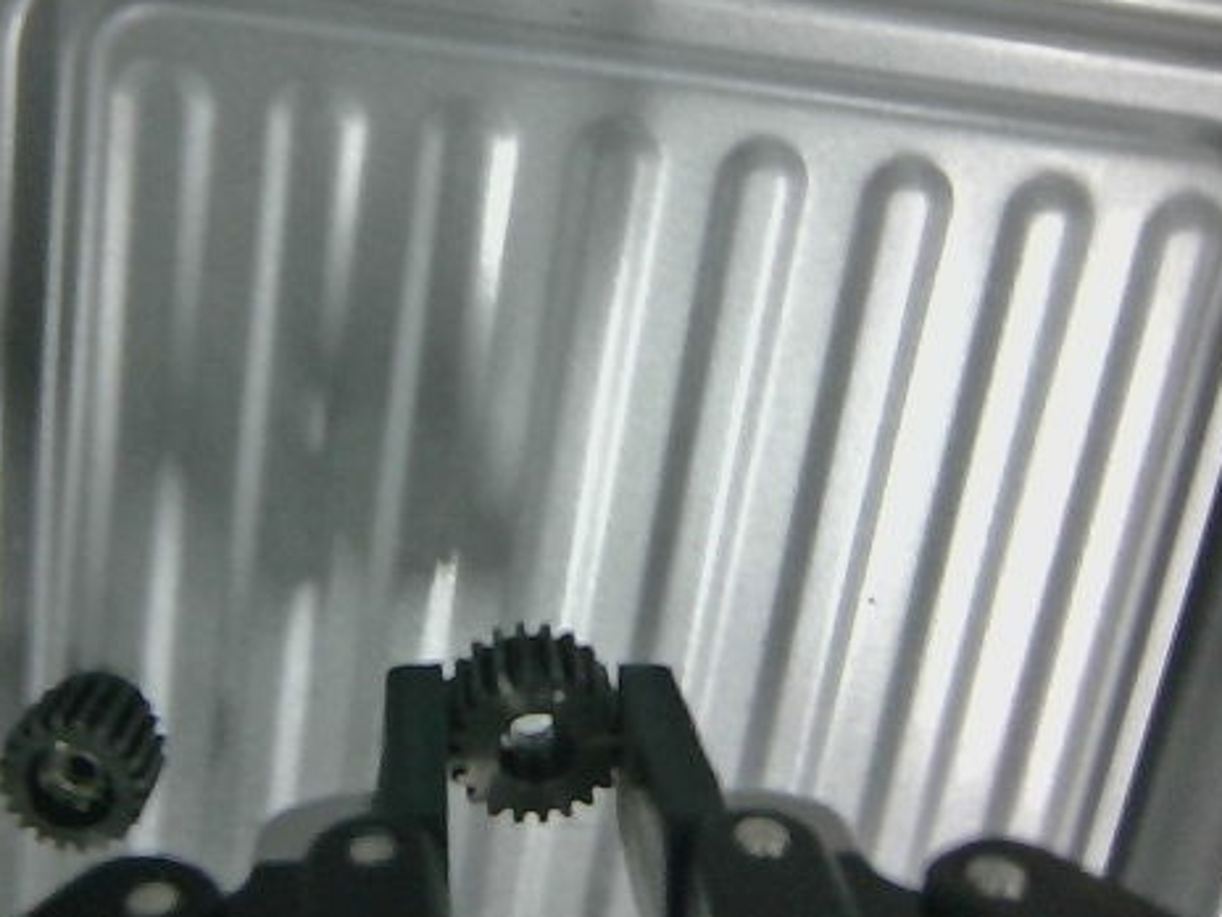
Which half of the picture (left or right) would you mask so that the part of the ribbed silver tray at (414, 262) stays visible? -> Right.
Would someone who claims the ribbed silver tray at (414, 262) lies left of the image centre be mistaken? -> No.
